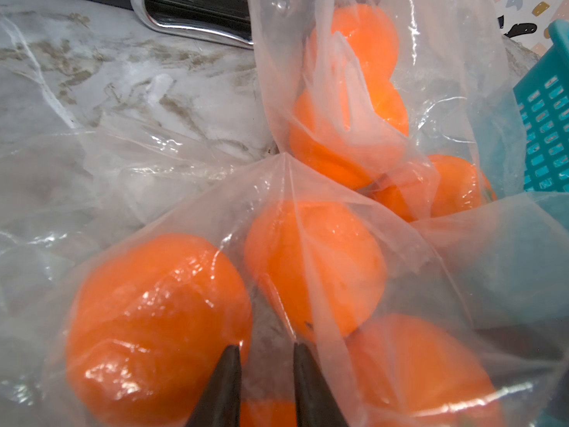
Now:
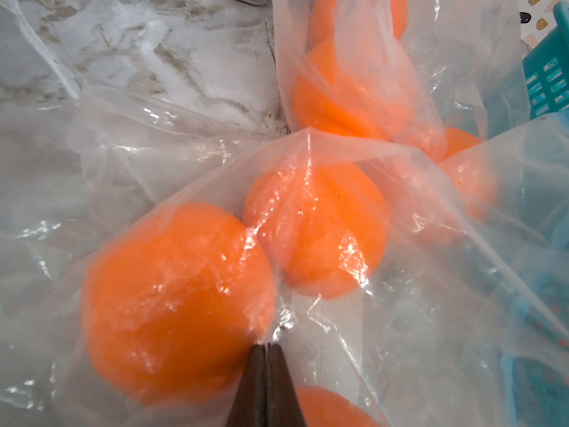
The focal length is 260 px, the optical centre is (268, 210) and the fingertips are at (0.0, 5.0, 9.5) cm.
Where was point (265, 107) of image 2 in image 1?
[264, 144]
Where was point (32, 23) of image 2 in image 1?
[53, 89]
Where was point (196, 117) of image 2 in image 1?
[199, 146]
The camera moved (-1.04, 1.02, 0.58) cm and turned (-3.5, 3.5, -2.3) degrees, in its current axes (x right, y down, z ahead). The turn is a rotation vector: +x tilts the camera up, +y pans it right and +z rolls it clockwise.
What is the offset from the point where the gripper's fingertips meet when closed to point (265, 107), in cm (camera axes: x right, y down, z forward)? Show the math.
In image 1: (264, 144)
Lens distortion: small, but non-square pixels can throw off triangulation
Depth by eye ~ 18.5 cm
Right of the camera ~ -0.2 cm
Down from the camera ~ -6.8 cm
From the fingertips = (right, down, depth) - fingertips = (-0.2, -6.8, 18.5) - (0.0, 5.0, 9.5) = (-0.2, -11.8, 9.0) cm
Is that point where the fingertips would close? no
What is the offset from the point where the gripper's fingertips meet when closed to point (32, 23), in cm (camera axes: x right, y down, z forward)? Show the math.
In image 1: (53, 89)
Lens distortion: small, but non-square pixels can throw off triangulation
Depth by eye ~ 13.9 cm
Right of the camera ~ -12.6 cm
Down from the camera ~ -9.4 cm
From the fingertips = (right, down, depth) - fingertips = (-12.6, -9.4, 13.9) - (0.0, 5.0, 9.5) = (-12.6, -14.4, 4.4) cm
Is that point where the fingertips would close? no
